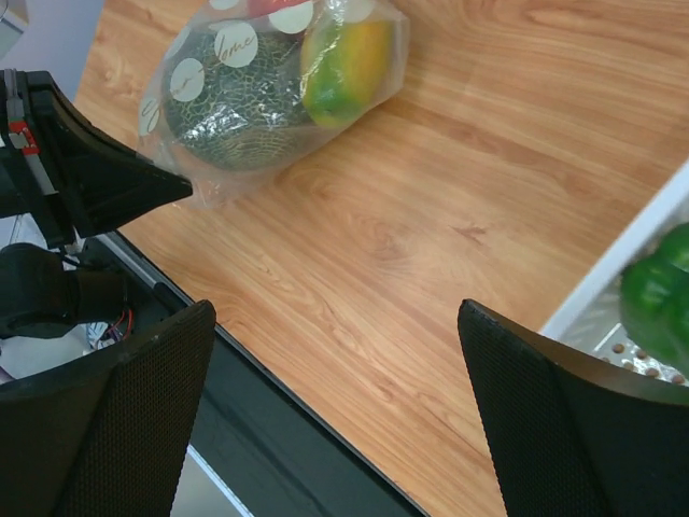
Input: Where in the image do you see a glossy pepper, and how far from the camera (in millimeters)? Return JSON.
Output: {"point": [657, 291], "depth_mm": 174}
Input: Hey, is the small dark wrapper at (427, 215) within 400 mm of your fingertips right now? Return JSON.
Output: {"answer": null}
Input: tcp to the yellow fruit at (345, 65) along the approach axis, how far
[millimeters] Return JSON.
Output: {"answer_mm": 186}
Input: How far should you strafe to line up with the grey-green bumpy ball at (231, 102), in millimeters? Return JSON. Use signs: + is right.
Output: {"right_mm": -70}
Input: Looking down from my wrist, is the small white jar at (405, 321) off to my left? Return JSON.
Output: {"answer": null}
